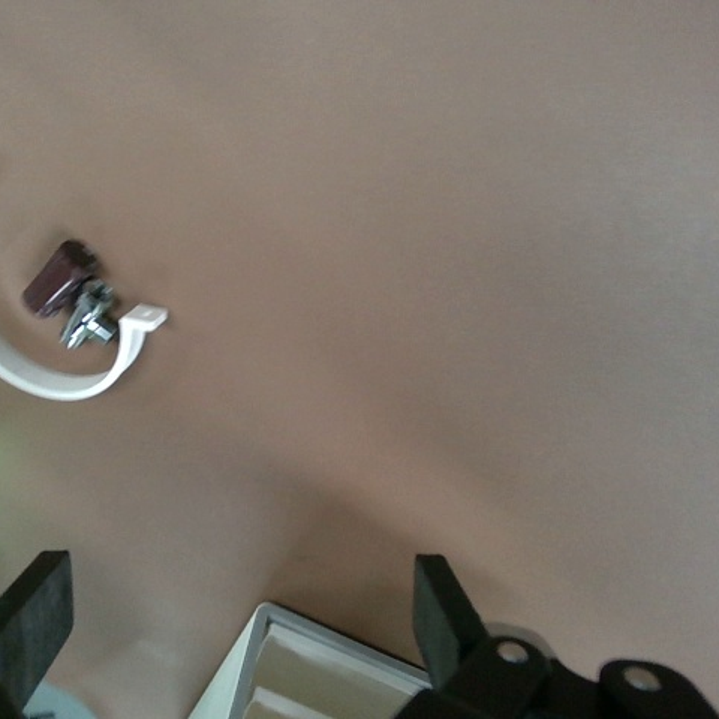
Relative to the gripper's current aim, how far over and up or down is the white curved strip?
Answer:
Left: 20.5 centimeters, then up: 2.7 centimeters
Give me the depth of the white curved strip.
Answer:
About 48.6 centimeters
